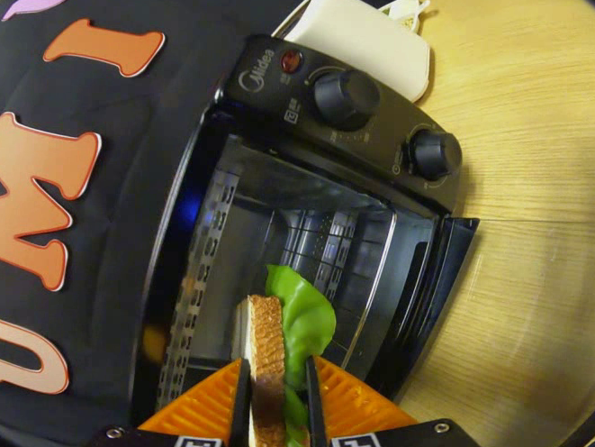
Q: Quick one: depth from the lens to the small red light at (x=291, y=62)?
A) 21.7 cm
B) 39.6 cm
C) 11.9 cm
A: C
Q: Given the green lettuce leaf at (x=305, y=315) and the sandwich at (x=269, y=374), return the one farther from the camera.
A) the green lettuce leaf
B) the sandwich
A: A
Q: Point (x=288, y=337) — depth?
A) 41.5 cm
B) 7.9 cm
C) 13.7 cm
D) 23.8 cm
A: C
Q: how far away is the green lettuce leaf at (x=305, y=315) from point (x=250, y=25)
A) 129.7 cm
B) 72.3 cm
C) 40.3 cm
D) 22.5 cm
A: B
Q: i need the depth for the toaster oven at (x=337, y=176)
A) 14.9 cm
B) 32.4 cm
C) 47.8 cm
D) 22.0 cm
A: A
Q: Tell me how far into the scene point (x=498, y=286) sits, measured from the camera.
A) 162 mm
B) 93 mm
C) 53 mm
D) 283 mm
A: A
